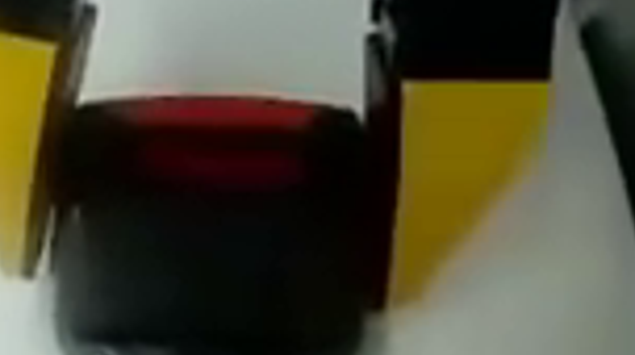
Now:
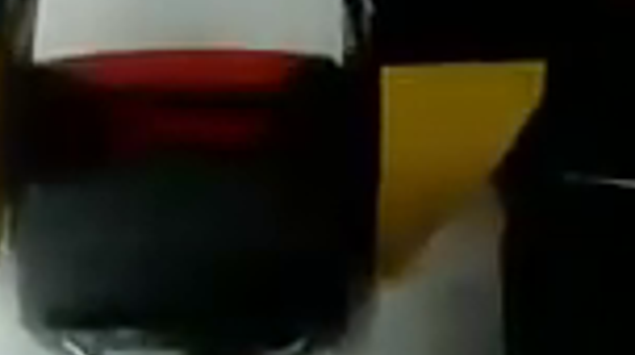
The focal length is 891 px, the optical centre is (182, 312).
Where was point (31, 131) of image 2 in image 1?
moved
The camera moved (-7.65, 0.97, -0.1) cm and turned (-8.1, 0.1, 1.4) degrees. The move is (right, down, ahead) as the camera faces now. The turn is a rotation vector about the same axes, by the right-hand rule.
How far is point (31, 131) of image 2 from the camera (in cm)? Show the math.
Match in image 1: it moved, so can't triangulate
Depth by eye ≈ 12.8 cm
